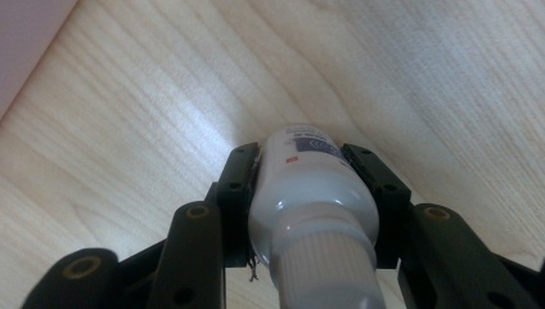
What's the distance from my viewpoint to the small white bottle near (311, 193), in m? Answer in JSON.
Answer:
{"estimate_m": 0.067}
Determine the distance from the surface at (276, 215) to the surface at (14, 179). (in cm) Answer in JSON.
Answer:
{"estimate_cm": 12.3}
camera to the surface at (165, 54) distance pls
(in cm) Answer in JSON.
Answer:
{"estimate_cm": 10.1}
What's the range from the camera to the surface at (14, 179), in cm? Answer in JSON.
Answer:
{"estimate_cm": 11.9}
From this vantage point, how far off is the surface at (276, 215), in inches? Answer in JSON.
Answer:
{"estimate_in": 2.7}
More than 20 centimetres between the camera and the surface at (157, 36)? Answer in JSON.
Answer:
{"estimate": false}
